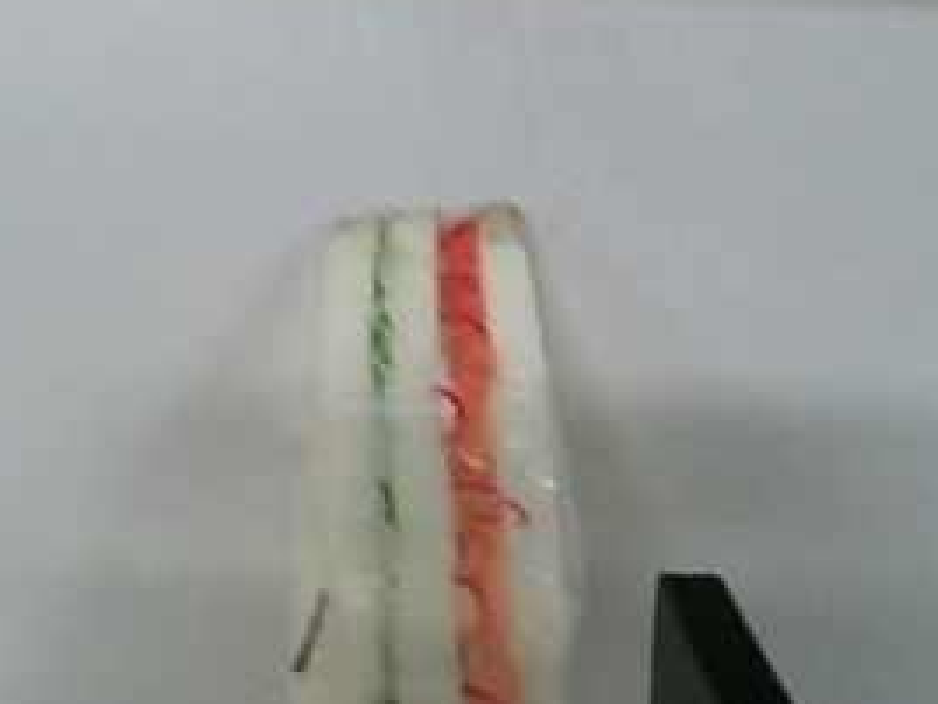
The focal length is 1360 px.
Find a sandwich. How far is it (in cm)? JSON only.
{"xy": [446, 530], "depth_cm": 30.4}
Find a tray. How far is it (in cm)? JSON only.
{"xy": [5, 281], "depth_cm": 34.3}
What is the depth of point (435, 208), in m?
0.342
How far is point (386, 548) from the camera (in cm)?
30.4
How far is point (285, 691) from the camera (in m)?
0.344
